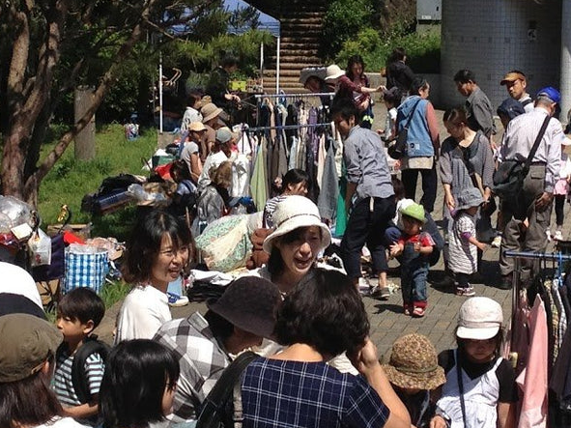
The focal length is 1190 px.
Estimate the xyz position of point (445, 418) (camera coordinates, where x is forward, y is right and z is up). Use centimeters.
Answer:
(572, 77, -99)

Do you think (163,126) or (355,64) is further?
(163,126)

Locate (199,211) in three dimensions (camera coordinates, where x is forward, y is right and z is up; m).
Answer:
(12.06, -0.87, 0.03)

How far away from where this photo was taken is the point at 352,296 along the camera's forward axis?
4270 mm

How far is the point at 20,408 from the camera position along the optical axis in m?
3.75

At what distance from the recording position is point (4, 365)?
12.4ft

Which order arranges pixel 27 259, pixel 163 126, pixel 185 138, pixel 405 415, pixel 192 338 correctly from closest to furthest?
pixel 405 415
pixel 192 338
pixel 27 259
pixel 185 138
pixel 163 126

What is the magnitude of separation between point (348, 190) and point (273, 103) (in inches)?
156

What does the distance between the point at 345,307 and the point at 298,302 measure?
0.17 m

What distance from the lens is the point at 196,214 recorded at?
489 inches

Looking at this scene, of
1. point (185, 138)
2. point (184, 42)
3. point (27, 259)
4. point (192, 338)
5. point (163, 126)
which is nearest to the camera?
point (192, 338)

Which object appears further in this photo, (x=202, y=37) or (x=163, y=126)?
(x=163, y=126)

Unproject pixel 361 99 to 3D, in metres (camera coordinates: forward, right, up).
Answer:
(14.86, 0.95, 1.44)

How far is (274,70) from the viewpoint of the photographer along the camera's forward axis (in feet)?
99.5

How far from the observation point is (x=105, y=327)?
10.2 m

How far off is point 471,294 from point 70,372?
6.16 m

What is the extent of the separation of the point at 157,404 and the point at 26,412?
1.22 meters

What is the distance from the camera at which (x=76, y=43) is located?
43.2 ft

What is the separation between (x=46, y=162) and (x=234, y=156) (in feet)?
6.30

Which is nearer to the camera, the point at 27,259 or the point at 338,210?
the point at 27,259

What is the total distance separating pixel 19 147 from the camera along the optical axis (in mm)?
11822

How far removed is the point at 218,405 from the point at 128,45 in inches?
336

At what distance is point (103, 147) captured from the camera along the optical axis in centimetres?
2355
